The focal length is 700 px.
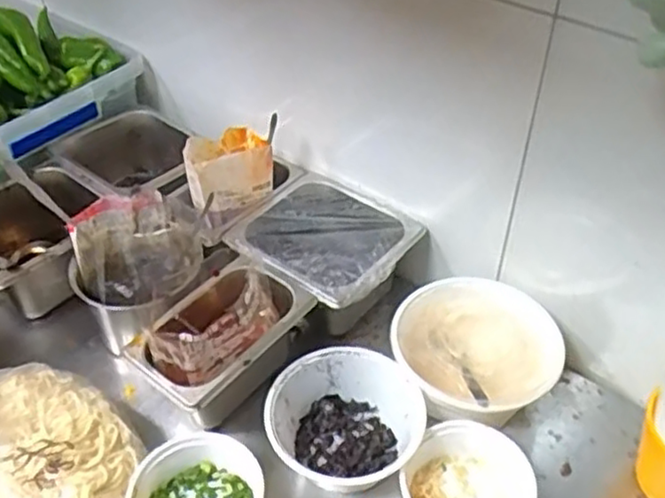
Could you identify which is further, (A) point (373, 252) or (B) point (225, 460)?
(A) point (373, 252)

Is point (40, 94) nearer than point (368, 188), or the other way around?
point (368, 188)

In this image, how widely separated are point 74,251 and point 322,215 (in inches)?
10.88

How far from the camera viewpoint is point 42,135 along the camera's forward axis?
874 mm

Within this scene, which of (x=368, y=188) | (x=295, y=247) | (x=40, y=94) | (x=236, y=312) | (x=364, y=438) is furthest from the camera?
(x=40, y=94)

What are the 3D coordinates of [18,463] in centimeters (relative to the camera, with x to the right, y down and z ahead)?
(-26.5, 18.2, 58.8)

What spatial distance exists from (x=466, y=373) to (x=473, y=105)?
389mm

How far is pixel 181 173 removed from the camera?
85.9cm

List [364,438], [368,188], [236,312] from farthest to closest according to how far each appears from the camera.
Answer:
1. [368,188]
2. [364,438]
3. [236,312]

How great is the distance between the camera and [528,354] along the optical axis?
709 millimetres

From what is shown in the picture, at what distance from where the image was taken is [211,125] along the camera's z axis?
104.5cm

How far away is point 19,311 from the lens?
0.803 m

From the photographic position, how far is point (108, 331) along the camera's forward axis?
29.65 inches

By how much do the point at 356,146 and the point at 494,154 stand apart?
18.1 cm

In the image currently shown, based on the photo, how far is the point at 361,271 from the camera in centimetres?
73.2

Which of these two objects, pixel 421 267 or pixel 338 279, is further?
pixel 421 267

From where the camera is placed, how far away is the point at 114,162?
101.7 centimetres

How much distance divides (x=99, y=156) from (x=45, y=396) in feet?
1.470

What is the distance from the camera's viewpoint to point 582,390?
0.742m

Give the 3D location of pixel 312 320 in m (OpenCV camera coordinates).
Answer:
(-0.024, 0.085, 0.826)

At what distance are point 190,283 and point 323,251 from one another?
0.144 m

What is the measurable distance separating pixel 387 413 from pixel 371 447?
4.7cm

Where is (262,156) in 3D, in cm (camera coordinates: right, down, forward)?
(-8.1, -10.8, 81.2)
